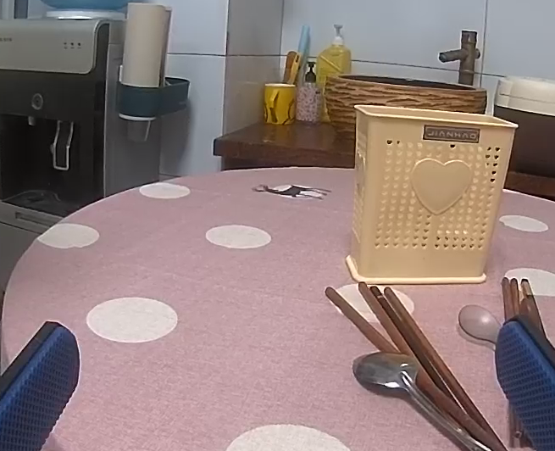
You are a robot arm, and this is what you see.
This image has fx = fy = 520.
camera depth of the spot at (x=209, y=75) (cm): 116.5
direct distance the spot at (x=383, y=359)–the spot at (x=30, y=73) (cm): 95.1
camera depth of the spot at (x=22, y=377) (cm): 8.8
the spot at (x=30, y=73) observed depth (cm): 96.9
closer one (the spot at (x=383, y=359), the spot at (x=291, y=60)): spot at (x=383, y=359)
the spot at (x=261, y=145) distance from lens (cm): 111.0
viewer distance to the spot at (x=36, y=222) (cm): 106.8
